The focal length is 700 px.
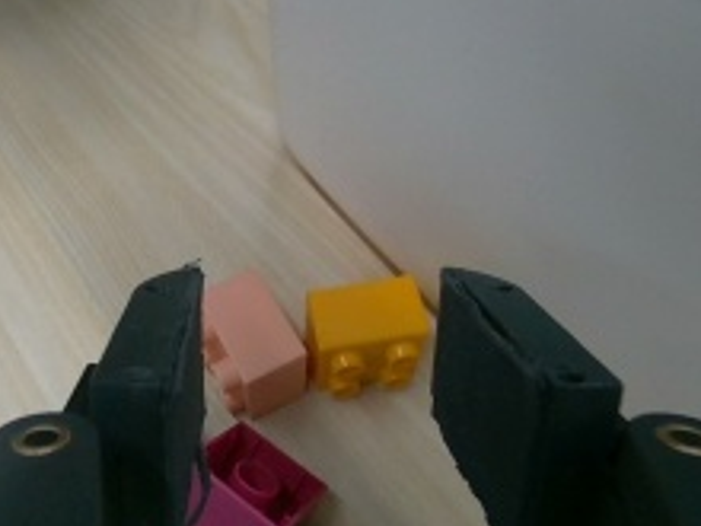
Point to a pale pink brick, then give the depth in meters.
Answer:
(256, 345), 0.187 meters

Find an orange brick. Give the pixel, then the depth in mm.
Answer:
[364,336], 191 mm

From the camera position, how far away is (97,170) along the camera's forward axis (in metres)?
0.25

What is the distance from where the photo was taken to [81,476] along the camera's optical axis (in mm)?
59

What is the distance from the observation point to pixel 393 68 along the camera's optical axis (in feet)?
0.55

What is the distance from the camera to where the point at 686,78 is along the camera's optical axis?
0.11 m

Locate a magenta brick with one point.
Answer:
[256,511]

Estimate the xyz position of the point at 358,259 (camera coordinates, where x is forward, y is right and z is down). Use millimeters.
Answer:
(240, 2, -1)

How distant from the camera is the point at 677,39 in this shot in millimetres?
104

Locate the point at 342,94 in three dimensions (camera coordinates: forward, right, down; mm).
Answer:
(195, -3, -47)

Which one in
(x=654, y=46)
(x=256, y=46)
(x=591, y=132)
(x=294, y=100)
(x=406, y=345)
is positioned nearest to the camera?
(x=654, y=46)

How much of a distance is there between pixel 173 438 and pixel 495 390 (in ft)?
0.12

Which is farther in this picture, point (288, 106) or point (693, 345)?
point (288, 106)

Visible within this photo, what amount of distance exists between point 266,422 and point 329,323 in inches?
1.58

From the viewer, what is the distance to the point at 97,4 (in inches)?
11.89

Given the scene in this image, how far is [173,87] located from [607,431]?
24.3 centimetres

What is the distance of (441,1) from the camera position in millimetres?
142

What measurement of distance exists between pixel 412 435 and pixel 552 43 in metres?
0.12

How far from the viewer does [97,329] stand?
0.22 m

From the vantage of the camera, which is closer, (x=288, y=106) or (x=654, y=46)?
(x=654, y=46)
